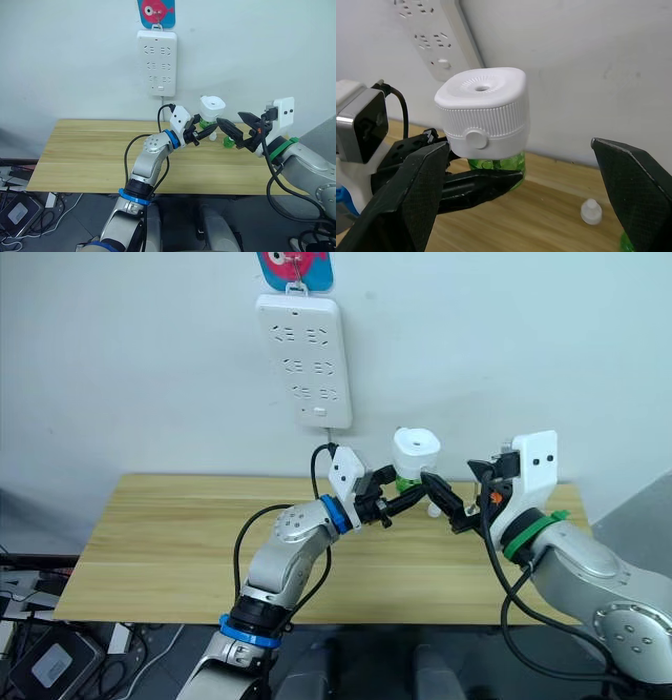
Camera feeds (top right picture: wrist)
would the white cap at pixel (591,211) be more than 4 cm across
Write 1 for yes and 0 for no. -> 0
Tell me the distance from the viewpoint to the white cap at pixel (591,211). -> 27.0 cm
